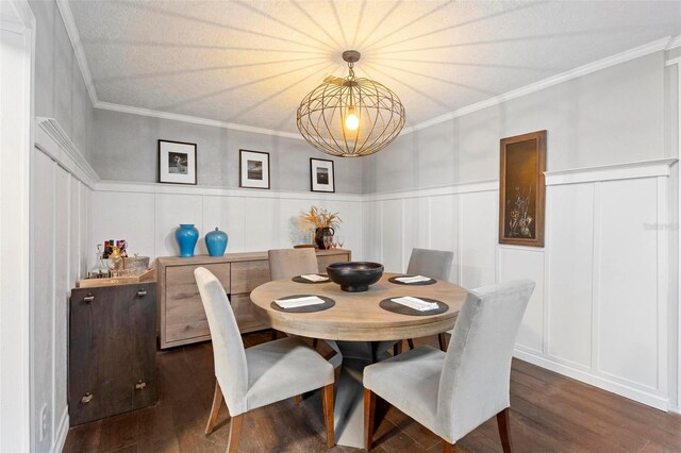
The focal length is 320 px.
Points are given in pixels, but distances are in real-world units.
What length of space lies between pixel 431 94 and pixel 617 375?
8.52 ft

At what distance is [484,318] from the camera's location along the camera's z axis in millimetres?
1196

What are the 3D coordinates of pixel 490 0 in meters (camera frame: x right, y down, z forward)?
(0.78, -1.18, 1.65)

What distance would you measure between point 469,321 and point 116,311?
2030 millimetres

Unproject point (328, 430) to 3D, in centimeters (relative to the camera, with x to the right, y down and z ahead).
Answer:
(-6, 106, 164)

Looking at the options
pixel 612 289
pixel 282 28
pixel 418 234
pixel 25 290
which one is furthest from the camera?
pixel 418 234

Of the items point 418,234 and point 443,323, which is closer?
point 443,323

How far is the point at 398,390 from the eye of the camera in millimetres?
1449

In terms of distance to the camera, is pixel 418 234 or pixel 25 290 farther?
pixel 418 234

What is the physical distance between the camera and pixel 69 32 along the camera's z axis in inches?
72.5

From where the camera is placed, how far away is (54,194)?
153cm

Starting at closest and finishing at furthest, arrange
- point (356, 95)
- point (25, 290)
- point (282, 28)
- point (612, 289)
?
point (25, 290), point (282, 28), point (612, 289), point (356, 95)

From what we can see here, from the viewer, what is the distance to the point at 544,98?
2.62m

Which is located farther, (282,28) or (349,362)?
(349,362)

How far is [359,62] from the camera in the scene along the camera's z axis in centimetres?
228

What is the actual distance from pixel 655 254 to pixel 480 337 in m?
1.75

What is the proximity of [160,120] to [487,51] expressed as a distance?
3107mm

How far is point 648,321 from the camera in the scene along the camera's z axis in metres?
2.09

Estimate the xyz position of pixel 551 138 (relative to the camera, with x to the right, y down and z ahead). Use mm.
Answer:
(1726, -717, 2578)

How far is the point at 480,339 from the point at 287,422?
51.7 inches

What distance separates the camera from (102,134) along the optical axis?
3045 millimetres

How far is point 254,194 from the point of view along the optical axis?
3.83 metres

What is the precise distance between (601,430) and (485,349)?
4.15 feet
